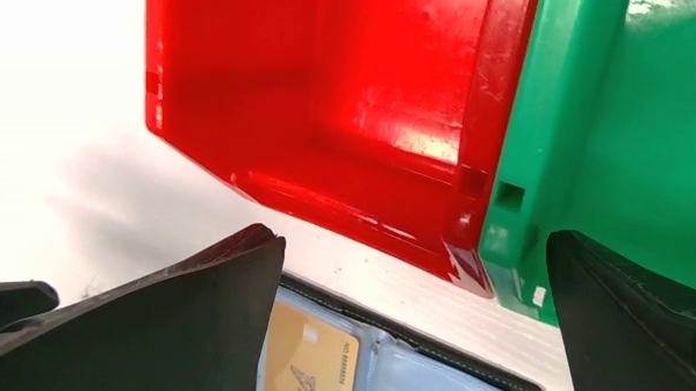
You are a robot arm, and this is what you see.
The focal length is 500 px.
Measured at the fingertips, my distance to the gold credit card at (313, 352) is 139 mm.
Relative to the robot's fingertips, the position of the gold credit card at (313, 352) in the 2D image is lower.
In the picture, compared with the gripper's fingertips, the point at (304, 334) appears lower.
